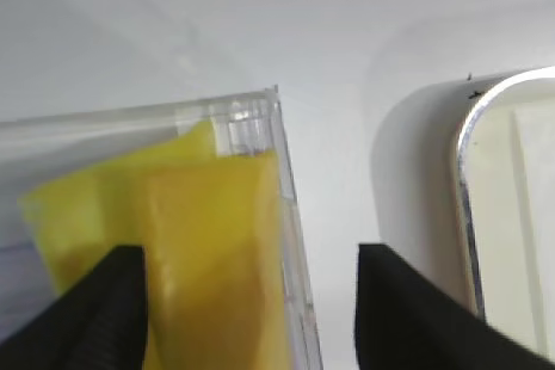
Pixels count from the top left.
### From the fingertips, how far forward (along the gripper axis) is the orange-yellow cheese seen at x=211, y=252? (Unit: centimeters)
Approximately 0.7 cm

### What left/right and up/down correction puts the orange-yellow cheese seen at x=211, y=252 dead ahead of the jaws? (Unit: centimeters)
Left 0.9 cm / up 0.4 cm

